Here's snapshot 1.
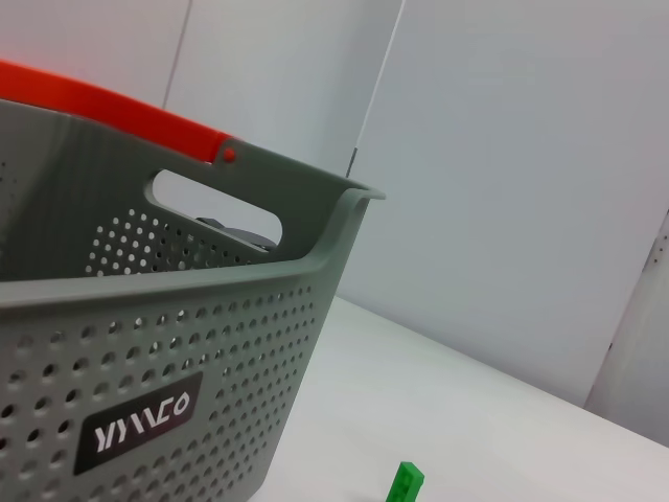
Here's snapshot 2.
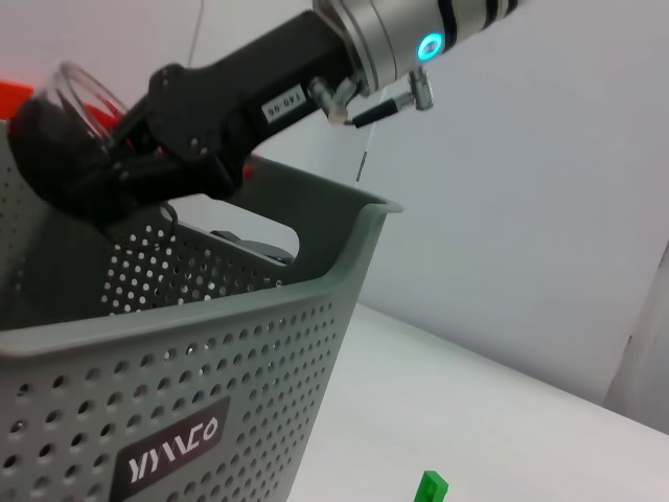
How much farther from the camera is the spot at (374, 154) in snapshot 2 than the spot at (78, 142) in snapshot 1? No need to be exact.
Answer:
414 mm
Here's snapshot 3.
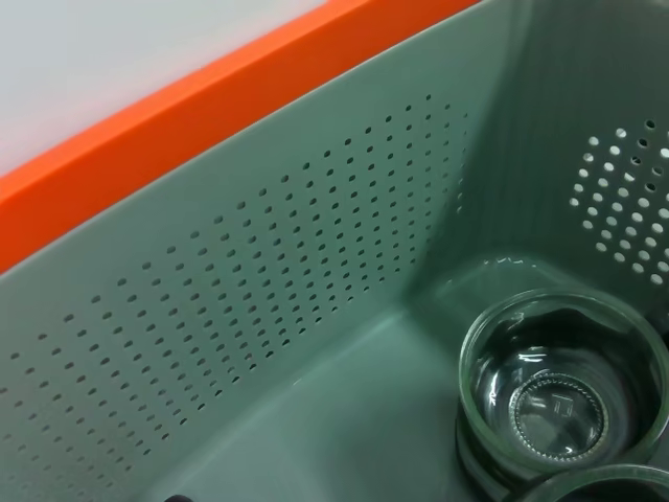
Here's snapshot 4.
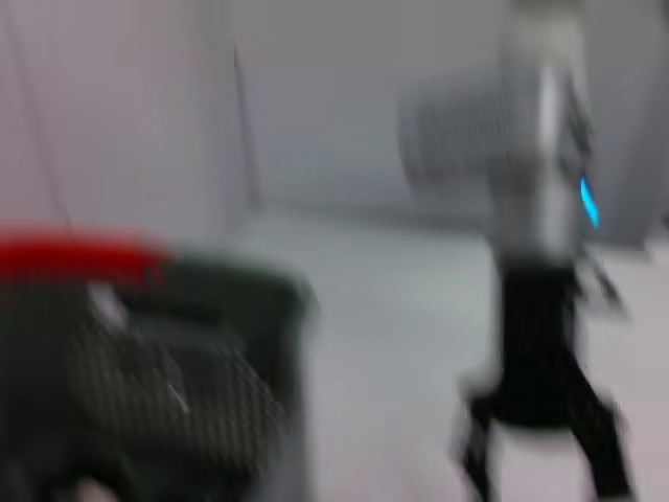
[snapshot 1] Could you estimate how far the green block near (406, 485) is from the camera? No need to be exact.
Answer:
411 mm
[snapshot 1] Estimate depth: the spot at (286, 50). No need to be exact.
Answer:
658 mm
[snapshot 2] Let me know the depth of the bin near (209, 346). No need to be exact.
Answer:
222 mm
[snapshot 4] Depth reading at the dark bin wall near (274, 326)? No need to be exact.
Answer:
423 mm
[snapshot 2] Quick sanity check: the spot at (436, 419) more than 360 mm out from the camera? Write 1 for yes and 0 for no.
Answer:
1
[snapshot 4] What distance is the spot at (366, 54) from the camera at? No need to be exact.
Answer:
783 mm
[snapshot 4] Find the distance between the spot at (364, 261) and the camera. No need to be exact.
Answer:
835 mm
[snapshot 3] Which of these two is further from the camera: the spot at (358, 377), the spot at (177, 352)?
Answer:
the spot at (358, 377)
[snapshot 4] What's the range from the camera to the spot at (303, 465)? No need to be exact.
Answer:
380 mm
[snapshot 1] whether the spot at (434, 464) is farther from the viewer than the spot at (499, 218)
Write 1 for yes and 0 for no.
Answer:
0
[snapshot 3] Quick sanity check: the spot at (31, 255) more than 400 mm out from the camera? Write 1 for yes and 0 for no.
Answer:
0
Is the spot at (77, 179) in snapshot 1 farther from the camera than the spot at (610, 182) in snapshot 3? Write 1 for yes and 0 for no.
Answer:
1
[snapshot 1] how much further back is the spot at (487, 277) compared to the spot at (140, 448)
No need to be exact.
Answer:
580 mm
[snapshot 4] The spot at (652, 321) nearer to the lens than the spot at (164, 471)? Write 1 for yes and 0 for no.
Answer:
0
